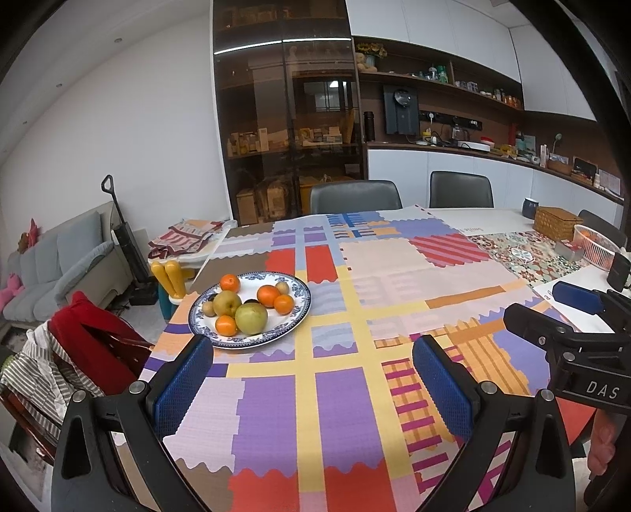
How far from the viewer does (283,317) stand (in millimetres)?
385

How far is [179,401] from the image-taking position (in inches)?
2.78

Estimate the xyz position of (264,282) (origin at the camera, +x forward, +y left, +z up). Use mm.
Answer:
(479, 97, -29)

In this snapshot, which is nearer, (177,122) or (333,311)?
(333,311)

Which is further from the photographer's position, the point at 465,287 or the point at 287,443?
the point at 465,287

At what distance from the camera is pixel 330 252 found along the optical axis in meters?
0.588

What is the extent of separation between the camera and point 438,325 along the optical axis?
33.4 centimetres

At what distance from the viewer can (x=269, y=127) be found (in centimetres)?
129.0

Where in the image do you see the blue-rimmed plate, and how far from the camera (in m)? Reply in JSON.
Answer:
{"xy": [301, 311], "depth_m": 0.380}

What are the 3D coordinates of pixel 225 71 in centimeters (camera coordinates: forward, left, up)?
(104.7, 53.6, 120.5)

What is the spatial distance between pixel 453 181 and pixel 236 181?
126.4 centimetres

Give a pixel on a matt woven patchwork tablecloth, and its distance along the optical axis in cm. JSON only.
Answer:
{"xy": [355, 410], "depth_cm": 23.6}

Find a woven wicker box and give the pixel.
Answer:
(557, 222)

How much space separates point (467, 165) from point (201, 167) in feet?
6.117

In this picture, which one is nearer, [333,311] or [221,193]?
[333,311]

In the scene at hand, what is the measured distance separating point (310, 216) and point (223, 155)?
81.0 cm

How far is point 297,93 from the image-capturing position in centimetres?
126.6

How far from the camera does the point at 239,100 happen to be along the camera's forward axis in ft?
3.967

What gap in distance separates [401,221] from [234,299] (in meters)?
0.609

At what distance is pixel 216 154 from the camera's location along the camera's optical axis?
5.001 feet
